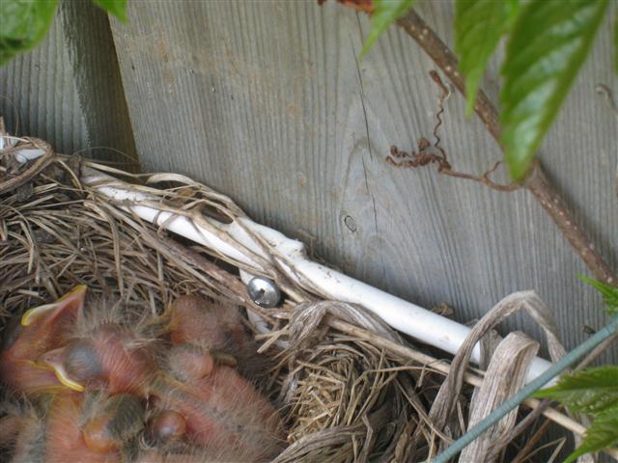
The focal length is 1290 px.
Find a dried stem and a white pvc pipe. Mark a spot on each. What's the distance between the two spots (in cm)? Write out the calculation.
Dried stem: at (493, 129), depth ≈ 38.7 cm
White pvc pipe: at (302, 269), depth ≈ 46.1 cm
Difference in the image plane ≈ 7.3 cm
Depth difference = 46.1 - 38.7 = 7.4 cm
Distance = sqrt(difference in the image plane^2 + depth difference^2) = sqrt(7.3^2 + 7.4^2) = 10.4 cm
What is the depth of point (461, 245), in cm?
42.9
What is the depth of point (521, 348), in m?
0.398
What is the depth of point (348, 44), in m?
0.414
